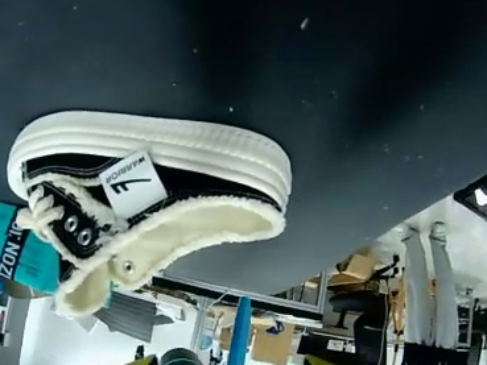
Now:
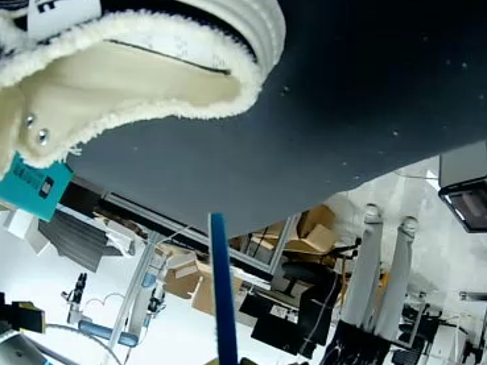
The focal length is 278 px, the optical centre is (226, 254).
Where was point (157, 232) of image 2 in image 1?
[206, 297]
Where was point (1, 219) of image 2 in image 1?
[47, 304]
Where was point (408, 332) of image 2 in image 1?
[464, 332]
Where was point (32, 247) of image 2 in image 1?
[82, 326]
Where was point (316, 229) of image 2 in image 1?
[353, 259]
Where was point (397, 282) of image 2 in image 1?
[445, 287]
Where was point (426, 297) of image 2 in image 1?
[474, 292]
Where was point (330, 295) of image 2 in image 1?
[381, 318]
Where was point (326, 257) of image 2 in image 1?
[369, 282]
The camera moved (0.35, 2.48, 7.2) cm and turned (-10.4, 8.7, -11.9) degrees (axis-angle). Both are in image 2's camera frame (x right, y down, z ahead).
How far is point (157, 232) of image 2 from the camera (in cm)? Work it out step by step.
Same point in image 1: (206, 297)
Lens distortion: small
Without the rotation = (206, 297) rotated by (10.4, -8.7, 11.9) degrees = (160, 237)
Parallax in y = 237 − 232 = 5 px, too small to triangulate
Depth by eye ≈ 134.3 cm
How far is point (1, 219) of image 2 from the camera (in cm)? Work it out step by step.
Same point in image 1: (47, 304)
Lens distortion: too large to triangulate
Depth by eye ≈ 294.9 cm
